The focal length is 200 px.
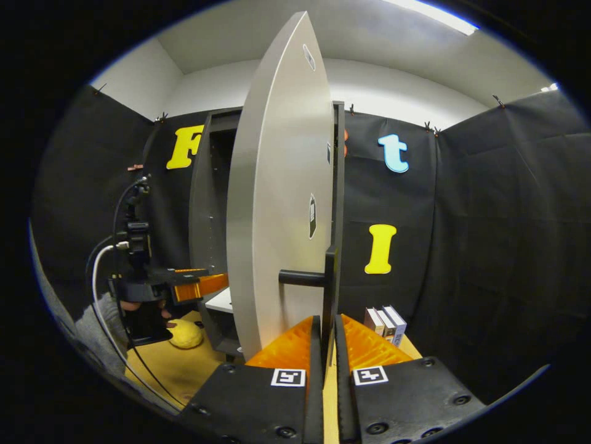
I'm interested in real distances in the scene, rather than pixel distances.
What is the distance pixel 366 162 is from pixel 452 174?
487 mm

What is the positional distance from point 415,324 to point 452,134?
1287 mm

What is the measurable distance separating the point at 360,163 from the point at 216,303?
90.2 cm

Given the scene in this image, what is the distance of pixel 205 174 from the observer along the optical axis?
50.8cm

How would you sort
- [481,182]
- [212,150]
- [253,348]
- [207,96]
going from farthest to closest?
[207,96]
[481,182]
[212,150]
[253,348]

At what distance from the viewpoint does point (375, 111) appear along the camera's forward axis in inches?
36.03

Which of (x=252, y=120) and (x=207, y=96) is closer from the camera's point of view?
(x=252, y=120)

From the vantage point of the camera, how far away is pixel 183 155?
0.920 metres

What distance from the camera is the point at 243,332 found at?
0.316 ft

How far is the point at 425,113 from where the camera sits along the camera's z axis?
89.0cm

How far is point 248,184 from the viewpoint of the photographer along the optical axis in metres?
0.098

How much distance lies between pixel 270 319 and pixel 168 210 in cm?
105.8

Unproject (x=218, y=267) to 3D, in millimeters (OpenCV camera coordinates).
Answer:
(-251, 160, 587)

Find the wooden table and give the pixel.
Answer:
[173, 370]

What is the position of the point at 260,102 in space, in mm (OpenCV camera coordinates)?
(-24, -81, 98)

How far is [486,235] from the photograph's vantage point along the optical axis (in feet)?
1.863

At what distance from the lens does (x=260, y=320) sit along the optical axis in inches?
3.81

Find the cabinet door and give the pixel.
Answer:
[277, 203]

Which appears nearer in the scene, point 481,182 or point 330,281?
point 330,281
